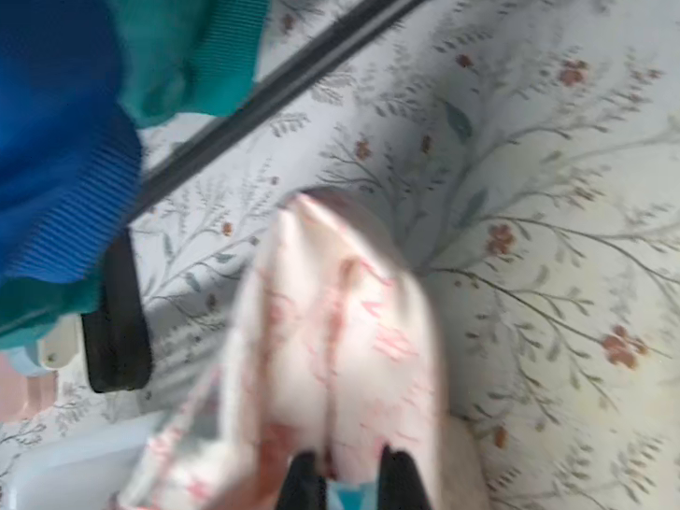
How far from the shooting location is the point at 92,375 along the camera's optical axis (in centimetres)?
52.3

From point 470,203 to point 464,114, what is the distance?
48 mm

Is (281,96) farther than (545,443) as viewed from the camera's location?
Yes

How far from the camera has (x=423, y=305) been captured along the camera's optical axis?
207 mm

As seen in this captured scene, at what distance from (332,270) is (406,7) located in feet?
0.62

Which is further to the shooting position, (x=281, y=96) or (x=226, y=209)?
(x=226, y=209)

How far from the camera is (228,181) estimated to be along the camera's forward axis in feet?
1.58

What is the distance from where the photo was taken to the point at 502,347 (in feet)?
1.13

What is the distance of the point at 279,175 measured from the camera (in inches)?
17.58

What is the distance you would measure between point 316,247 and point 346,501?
12.9cm

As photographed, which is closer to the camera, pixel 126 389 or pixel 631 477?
pixel 631 477

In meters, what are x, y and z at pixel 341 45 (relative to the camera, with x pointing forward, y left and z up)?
(0.367, -0.001, 0.120)

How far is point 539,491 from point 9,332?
255 millimetres

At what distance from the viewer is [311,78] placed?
39.0 centimetres

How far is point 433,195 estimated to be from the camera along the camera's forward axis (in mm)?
367

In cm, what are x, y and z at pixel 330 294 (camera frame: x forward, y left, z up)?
(21.7, 0.3, -1.1)

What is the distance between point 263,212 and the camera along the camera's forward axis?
45.7 centimetres

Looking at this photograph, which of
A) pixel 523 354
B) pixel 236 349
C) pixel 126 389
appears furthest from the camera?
pixel 126 389

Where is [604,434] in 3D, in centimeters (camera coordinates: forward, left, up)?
(31.1, -12.5, -7.6)

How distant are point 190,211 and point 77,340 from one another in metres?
0.19

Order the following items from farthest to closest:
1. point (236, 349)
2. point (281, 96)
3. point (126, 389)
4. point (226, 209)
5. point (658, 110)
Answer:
point (126, 389) > point (226, 209) > point (281, 96) > point (658, 110) > point (236, 349)

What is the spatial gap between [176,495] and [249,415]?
0.03 metres

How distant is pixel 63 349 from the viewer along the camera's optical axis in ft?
1.98
